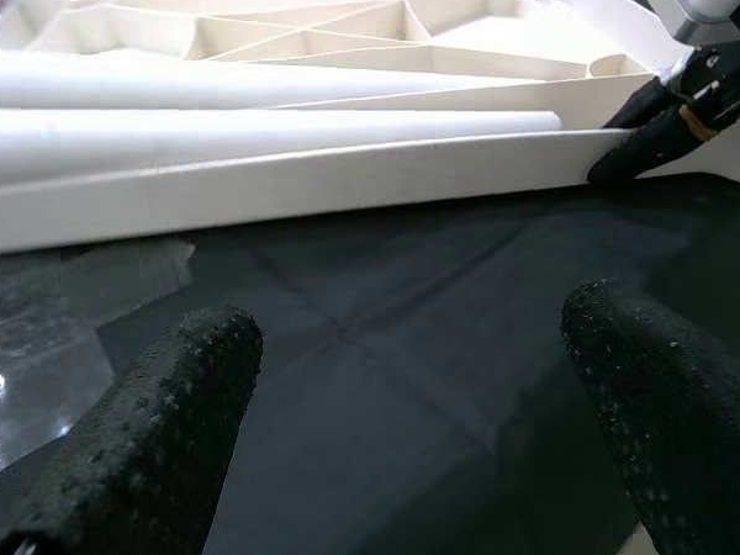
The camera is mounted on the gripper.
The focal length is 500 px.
Prompt: Tell me the distance between the surface at x=333, y=445 and the surface at x=681, y=461. (in cm)
Response: 12.2

Prompt: Tell me the distance between the surface at x=326, y=248 and the surface at x=269, y=35. (in cm)
Response: 19.7

Prompt: Tell me the distance between the surface at x=172, y=301 and the surface at x=739, y=64. (in cm)
Response: 25.5

Prompt: What's the depth to the surface at x=326, y=248? (in cm)
Response: 24.9

Prompt: I want the one farther from the camera, the surface at x=681, y=461 or the surface at x=269, y=35.
Response: surface at x=269, y=35

Prompt: Depth of the surface at x=333, y=445 from the viewer? (in cm)
Response: 17.1

Prompt: What's the camera's distance to the surface at x=506, y=342? (in cm)
Response: 20.3

